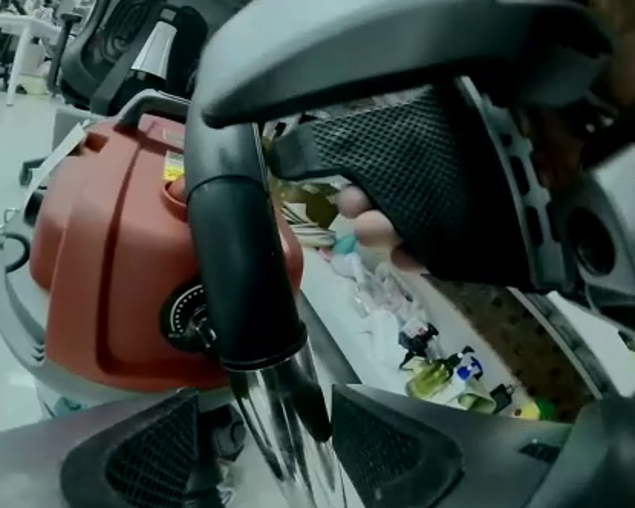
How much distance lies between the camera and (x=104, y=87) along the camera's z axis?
38.6cm

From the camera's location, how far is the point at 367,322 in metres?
0.657

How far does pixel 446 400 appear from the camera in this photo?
484mm

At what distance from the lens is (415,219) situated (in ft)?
0.366

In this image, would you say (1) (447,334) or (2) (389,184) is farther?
(1) (447,334)

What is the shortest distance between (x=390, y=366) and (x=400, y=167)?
1.887 ft

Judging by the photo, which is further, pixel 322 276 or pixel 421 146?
pixel 322 276

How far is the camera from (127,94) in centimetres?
44.3

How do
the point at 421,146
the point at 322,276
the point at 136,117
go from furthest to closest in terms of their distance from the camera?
the point at 322,276
the point at 136,117
the point at 421,146

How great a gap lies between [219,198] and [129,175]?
3.15 inches

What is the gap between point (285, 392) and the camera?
0.262 feet

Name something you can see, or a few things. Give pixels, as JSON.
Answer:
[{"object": "chrome tube", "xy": [299, 473]}]

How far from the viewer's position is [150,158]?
0.424 feet

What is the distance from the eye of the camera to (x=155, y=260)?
0.088 m

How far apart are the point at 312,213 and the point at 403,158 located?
983 mm

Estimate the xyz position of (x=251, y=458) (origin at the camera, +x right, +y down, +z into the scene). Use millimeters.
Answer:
(-112, 403, 345)

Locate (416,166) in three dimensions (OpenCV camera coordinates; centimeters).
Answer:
(4.9, -4.2, 11.0)

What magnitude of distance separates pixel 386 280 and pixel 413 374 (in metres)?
0.453
